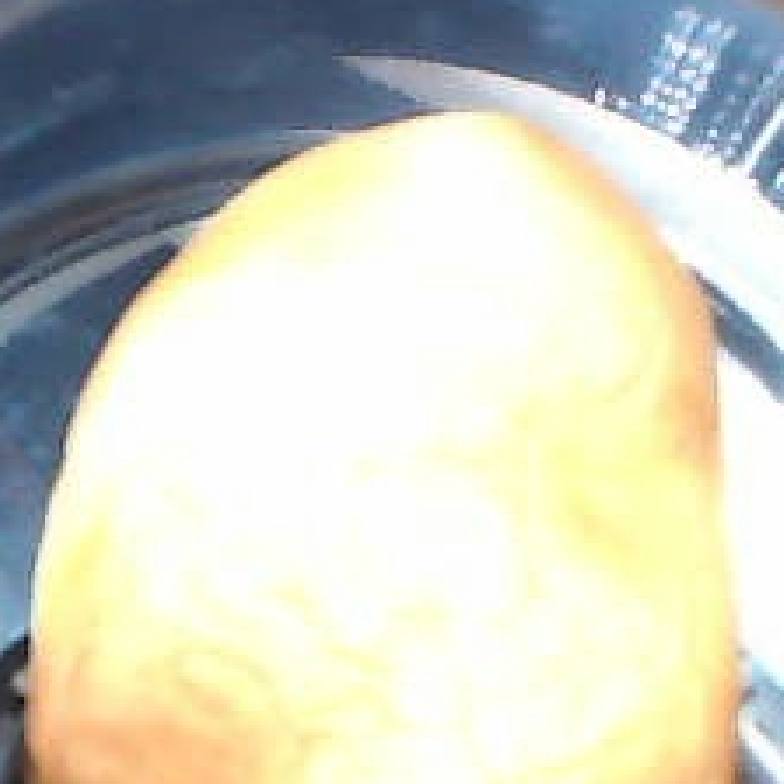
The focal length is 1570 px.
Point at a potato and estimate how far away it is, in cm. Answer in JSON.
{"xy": [379, 708], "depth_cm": 8.9}
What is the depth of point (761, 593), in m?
0.17
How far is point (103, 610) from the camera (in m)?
0.10
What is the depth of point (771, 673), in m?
0.17
